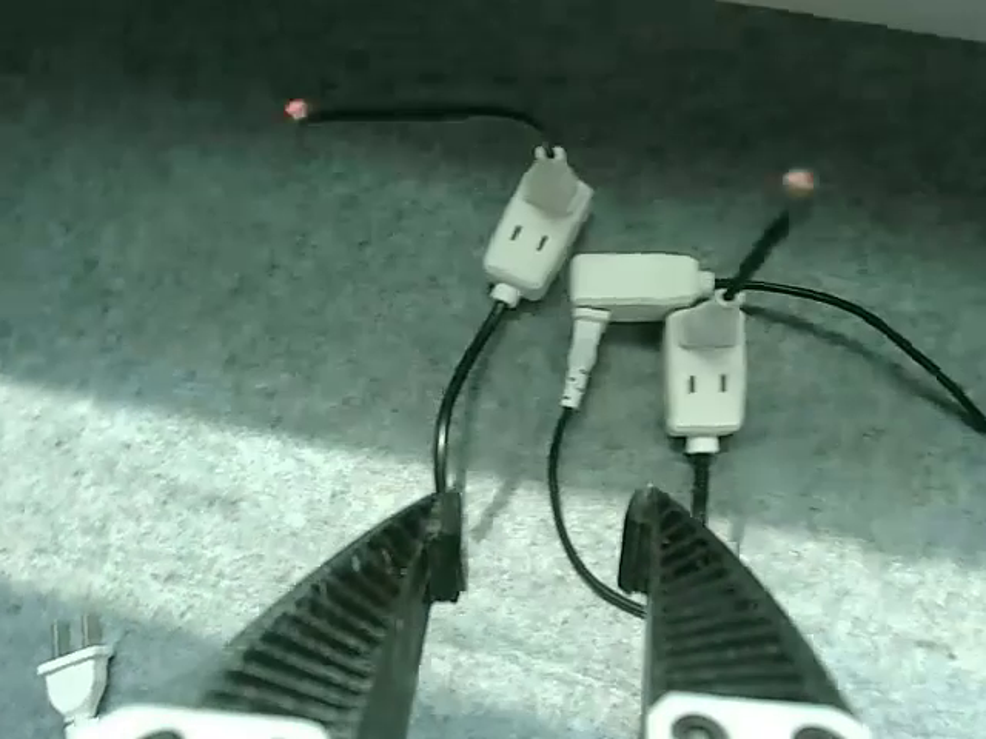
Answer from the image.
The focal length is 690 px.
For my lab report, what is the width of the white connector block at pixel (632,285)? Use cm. About 2.8 cm
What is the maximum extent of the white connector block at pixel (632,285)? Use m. About 0.057 m
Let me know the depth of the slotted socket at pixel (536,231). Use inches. About 11.1 in
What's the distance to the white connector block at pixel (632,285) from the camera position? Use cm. About 26.4 cm
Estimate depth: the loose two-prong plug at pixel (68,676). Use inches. About 10.7 in
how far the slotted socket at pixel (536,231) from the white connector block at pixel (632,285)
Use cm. About 4.7 cm
